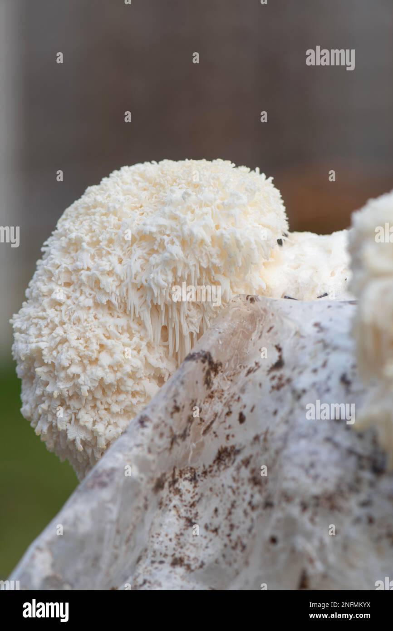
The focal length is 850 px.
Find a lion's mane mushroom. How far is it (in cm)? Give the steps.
Location: (130, 288)
Edges: (32, 425), (231, 165)
Apparent size = sqrt((231 - 32)^2 + (425 - 165)^2) = 327 px
True size: about 12.5 cm
Depth = focal length * true size / apparent size = 850 * 12.5 / 327 = 32.5 cm
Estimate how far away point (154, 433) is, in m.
0.272
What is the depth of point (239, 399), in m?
0.283
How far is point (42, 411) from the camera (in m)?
0.335
